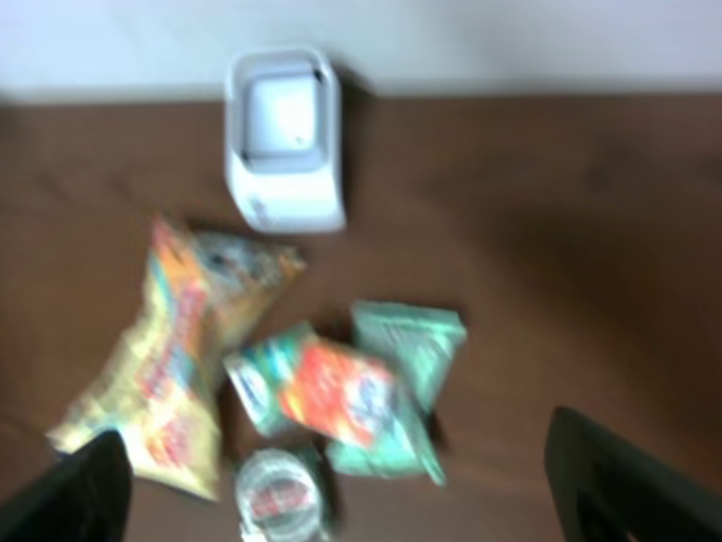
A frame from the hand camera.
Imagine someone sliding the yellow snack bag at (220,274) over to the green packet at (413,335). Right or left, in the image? Right.
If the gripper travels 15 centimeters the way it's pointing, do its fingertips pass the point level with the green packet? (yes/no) No.
